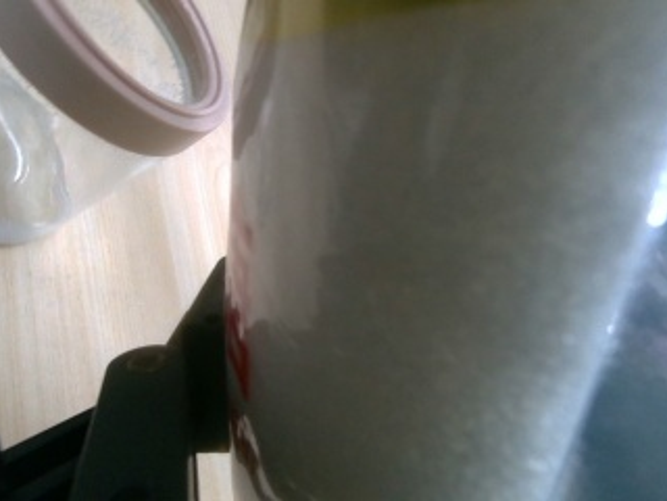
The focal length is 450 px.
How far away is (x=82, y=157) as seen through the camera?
6.83 inches

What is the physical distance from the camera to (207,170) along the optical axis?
29.4 cm

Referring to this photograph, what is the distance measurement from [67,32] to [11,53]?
0.01 m

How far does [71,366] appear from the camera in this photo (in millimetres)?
166

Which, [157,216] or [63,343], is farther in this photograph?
[157,216]

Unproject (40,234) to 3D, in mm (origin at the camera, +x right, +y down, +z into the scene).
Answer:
(-114, -6, 173)

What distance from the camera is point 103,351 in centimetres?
17.9

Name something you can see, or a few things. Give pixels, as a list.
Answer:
- pouch (440, 259)

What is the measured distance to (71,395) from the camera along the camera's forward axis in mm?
161

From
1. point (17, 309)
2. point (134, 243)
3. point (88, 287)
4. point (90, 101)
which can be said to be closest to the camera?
point (90, 101)

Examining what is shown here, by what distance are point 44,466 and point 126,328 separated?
13.9 centimetres

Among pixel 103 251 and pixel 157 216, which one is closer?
pixel 103 251

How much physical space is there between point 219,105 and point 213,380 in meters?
0.09

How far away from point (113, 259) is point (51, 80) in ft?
0.38

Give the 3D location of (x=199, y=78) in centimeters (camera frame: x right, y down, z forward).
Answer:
(-4.2, -5.4, 14.1)

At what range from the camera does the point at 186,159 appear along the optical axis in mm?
279

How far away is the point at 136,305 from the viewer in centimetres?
20.2

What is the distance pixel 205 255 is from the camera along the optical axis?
0.851 feet
